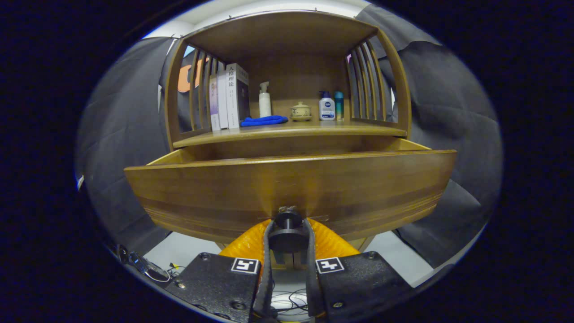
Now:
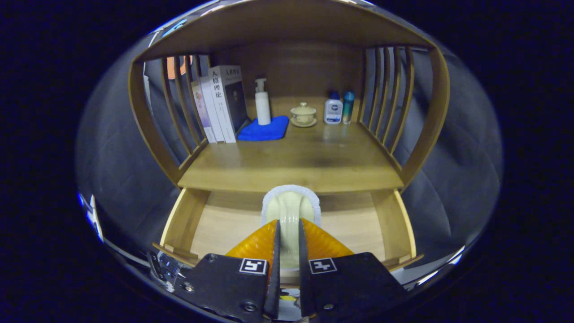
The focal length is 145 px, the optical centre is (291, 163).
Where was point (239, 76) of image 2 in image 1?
[247, 80]
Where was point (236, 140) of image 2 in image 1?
[239, 125]
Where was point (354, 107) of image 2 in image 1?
[345, 105]
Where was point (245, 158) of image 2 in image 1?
[247, 129]
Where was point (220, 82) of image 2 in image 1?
[235, 75]
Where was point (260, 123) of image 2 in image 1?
[262, 116]
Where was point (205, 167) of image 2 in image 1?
[206, 135]
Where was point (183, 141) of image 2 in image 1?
[192, 114]
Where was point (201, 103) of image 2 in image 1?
[214, 92]
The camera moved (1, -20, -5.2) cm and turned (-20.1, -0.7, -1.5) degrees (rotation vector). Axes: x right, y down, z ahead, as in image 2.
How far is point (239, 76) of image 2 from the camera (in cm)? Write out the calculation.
Same point in image 1: (247, 80)
Lens distortion: too large to triangulate
Estimated depth ≈ 37.2 cm
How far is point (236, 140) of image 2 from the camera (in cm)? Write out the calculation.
Same point in image 1: (239, 125)
Lens distortion: too large to triangulate
Estimated depth ≈ 41.1 cm
